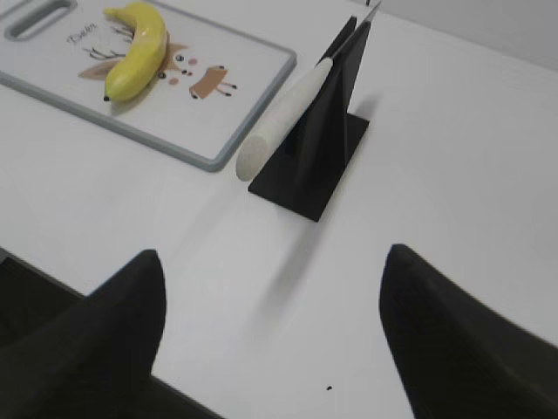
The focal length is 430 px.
What's the grasp width for the knife handle, in centimetres? Format: JSON
Answer: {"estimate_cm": 1.9}
So how far away from us is the knife stand in this picture, in centimetres? Format: JSON
Answer: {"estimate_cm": 38.7}
